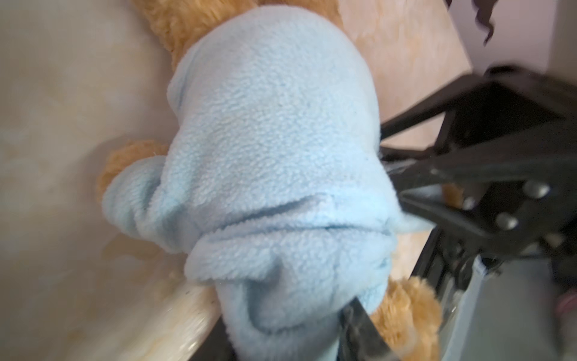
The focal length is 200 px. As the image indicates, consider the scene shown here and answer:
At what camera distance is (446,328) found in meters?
0.25

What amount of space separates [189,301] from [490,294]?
0.43m

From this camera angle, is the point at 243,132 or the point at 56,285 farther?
the point at 56,285

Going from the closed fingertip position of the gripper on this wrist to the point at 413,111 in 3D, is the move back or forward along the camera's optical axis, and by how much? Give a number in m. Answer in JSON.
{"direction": "forward", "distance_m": 0.027}

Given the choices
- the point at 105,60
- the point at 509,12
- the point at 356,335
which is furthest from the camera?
the point at 509,12

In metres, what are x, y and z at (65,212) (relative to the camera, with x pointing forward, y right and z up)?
(0.108, -0.122, -0.021)

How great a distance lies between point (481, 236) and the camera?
0.11 m

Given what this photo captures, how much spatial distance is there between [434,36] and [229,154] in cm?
42.3

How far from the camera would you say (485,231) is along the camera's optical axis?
105mm

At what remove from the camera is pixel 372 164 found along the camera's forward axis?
0.254ft

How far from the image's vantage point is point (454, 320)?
261 mm

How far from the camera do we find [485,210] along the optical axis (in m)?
0.11

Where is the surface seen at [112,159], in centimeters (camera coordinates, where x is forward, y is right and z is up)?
(10.8, -9.6, 0.6)

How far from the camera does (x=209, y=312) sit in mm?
135

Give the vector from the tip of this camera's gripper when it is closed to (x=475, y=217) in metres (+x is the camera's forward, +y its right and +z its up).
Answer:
(0.015, 0.100, 0.028)

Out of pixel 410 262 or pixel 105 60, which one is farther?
pixel 410 262

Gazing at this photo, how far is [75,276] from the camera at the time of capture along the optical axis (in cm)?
10.7

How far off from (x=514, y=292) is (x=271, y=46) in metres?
0.55

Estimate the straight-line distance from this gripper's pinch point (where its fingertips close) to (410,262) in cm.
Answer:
21.0

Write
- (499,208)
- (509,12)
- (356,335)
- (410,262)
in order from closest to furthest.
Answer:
(356,335), (499,208), (410,262), (509,12)

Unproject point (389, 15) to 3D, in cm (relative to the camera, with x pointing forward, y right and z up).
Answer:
(27.8, 13.5, 20.1)

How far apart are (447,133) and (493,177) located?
4.1cm

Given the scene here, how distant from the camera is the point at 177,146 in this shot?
0.07m

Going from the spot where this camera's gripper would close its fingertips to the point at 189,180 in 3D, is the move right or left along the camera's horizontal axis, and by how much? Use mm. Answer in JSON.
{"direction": "left", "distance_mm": 36}

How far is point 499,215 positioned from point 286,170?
11.4 cm

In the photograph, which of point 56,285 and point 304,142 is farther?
point 56,285
